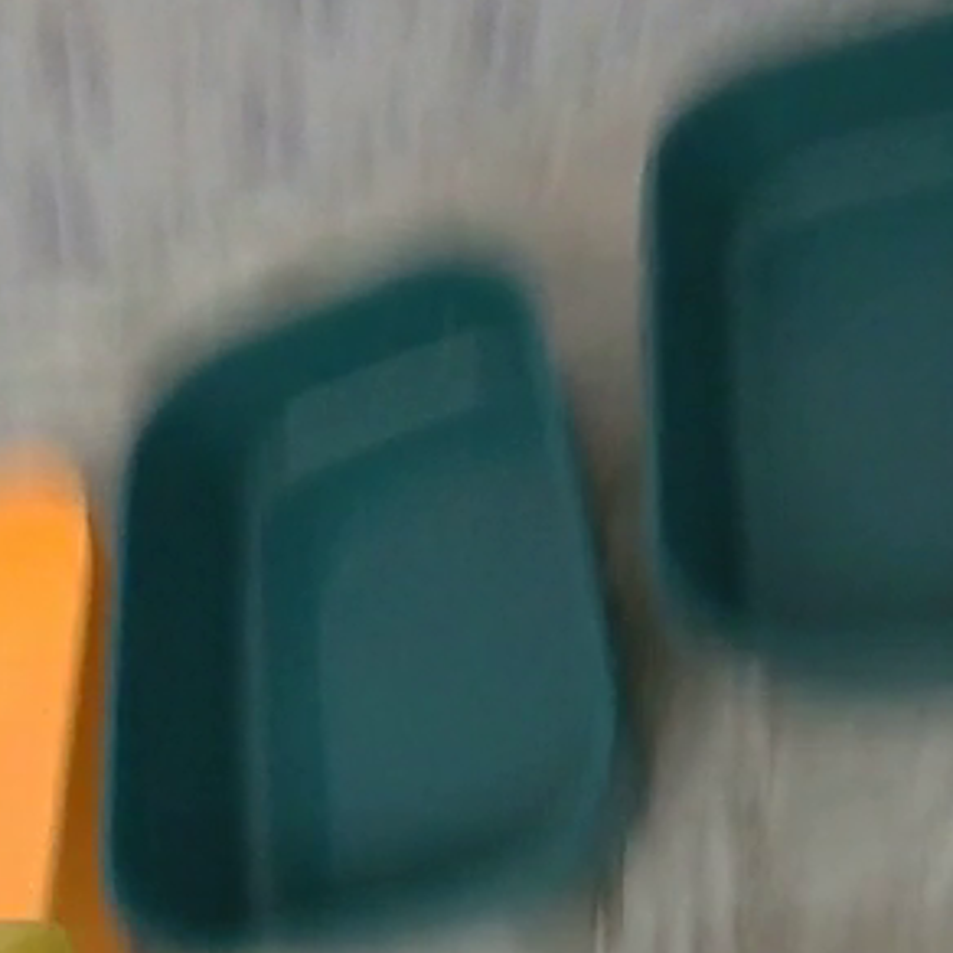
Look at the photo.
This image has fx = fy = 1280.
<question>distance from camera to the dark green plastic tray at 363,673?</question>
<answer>44.7 centimetres</answer>
